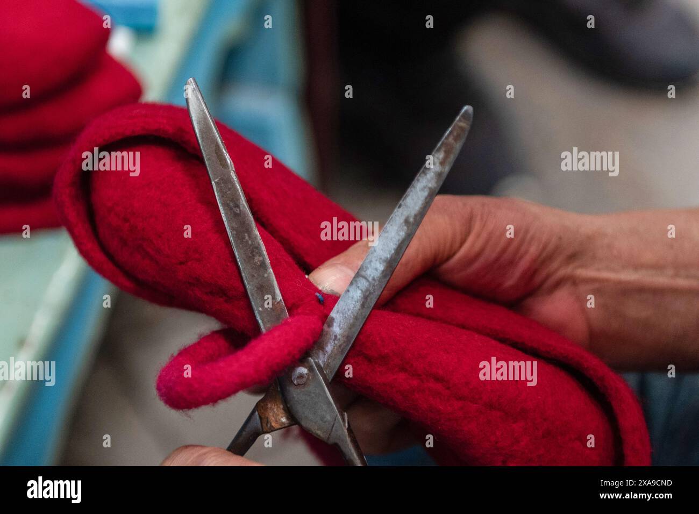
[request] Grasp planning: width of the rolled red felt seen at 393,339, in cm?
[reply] 9.9 centimetres
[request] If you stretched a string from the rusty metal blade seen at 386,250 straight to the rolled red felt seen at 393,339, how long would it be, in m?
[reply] 0.037 metres
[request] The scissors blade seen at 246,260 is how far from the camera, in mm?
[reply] 389 millimetres
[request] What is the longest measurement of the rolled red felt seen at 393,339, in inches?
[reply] 11.1 inches
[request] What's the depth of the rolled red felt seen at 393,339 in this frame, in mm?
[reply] 395 millimetres
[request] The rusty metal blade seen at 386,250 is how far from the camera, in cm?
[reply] 39.3 centimetres
